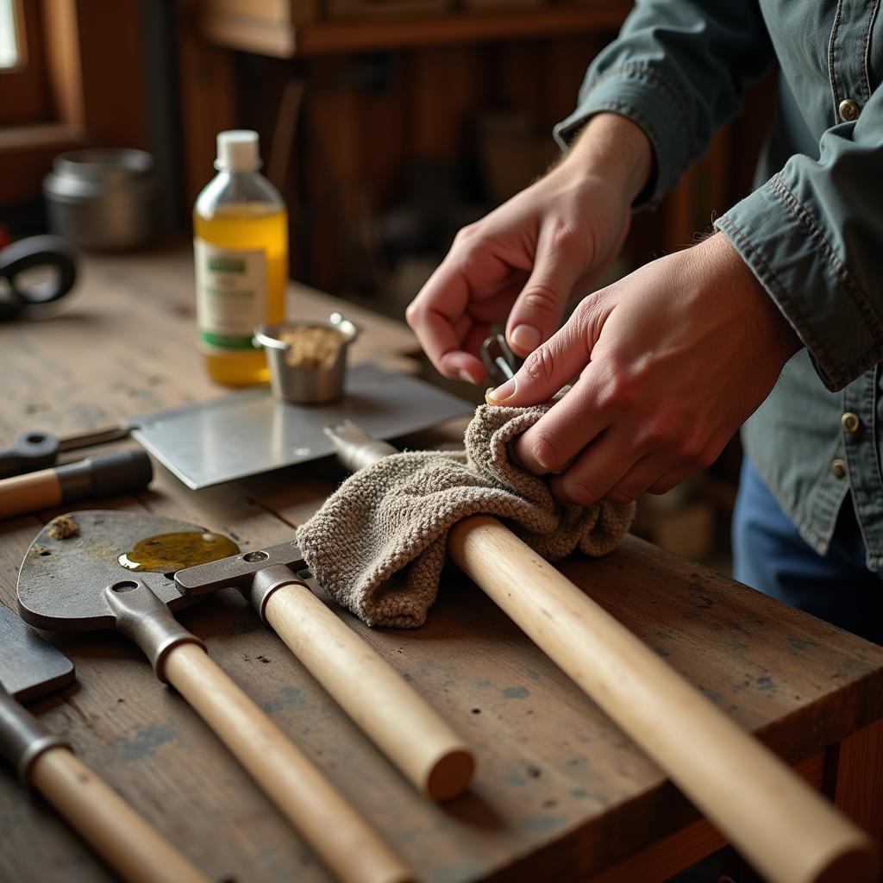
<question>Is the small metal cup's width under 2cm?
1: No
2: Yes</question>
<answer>1: No</answer>
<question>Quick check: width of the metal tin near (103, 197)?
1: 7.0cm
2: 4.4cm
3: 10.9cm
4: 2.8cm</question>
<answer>3: 10.9cm</answer>
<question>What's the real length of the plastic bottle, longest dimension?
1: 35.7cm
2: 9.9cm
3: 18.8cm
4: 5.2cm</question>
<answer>3: 18.8cm</answer>
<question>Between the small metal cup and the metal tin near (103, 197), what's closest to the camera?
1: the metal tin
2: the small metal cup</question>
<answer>2: the small metal cup</answer>
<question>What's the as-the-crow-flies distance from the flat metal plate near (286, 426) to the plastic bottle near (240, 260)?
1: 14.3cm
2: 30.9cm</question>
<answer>1: 14.3cm</answer>
